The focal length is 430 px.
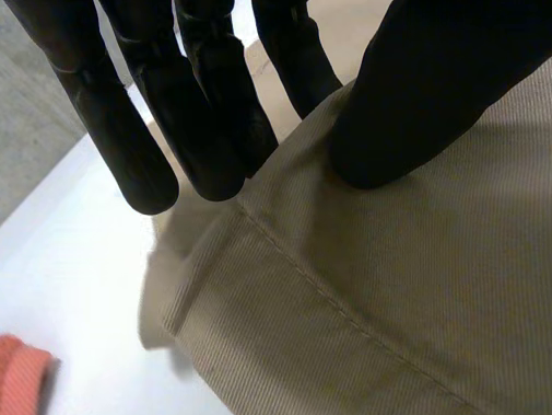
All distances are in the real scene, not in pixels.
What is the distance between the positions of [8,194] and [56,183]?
3.82 inches

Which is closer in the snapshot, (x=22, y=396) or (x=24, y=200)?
(x=22, y=396)

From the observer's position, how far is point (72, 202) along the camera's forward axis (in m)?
0.373

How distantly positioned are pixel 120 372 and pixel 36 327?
105mm

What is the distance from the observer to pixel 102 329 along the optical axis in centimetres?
21.1

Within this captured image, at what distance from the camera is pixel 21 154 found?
0.531 m

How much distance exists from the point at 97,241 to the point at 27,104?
34.9 centimetres

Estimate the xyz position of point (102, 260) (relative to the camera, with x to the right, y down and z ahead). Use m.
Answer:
(-0.107, 0.032, 0.260)

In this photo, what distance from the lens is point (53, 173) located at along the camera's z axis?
1.754 feet

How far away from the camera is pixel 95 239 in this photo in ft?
0.947

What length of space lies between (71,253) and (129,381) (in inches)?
6.07

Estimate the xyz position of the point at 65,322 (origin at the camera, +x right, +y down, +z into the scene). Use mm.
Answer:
(-118, 64, 236)

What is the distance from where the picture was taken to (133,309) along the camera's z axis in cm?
20.6

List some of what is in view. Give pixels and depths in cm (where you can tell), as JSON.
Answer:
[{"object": "fabric", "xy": [437, 308]}, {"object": "table", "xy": [78, 264], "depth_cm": 27.9}]

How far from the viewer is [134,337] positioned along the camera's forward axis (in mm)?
192

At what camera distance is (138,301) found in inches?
8.24
